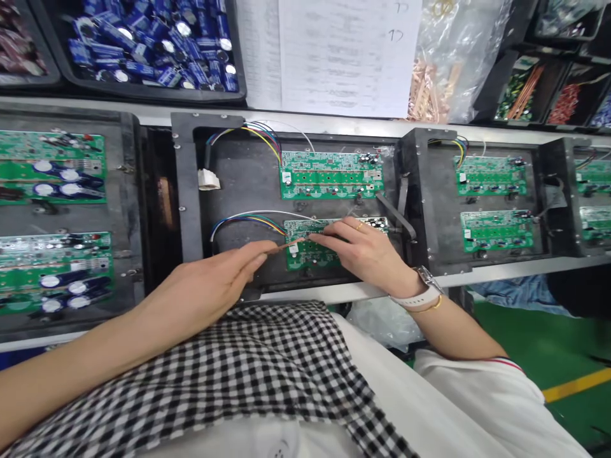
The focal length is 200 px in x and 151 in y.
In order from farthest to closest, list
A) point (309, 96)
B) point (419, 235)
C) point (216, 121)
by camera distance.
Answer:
1. point (309, 96)
2. point (419, 235)
3. point (216, 121)

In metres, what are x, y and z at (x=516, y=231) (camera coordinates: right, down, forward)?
(0.406, 0.007, 0.341)

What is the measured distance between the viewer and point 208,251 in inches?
10.94

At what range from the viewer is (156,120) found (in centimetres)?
28.4

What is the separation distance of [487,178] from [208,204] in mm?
478

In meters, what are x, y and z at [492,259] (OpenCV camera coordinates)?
(0.333, 0.073, 0.321)

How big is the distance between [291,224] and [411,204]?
7.43 inches

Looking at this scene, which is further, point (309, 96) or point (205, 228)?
point (309, 96)

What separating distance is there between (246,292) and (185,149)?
0.746 feet

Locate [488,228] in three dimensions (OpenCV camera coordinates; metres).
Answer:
(0.339, -0.002, 0.334)

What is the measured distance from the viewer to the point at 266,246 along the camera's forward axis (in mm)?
207

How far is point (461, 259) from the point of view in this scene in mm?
324

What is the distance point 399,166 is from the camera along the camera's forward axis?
0.305 metres

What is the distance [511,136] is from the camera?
336mm

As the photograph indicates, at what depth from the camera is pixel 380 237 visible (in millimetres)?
230

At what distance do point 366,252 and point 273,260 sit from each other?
0.450ft

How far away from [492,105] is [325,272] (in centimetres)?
46.9

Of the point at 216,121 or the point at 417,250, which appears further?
the point at 417,250

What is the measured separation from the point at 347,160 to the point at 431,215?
0.546 ft

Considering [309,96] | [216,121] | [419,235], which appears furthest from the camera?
[309,96]

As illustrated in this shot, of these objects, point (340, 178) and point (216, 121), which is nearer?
point (216, 121)

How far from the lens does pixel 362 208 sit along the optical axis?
301 millimetres

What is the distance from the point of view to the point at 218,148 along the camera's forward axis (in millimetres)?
284
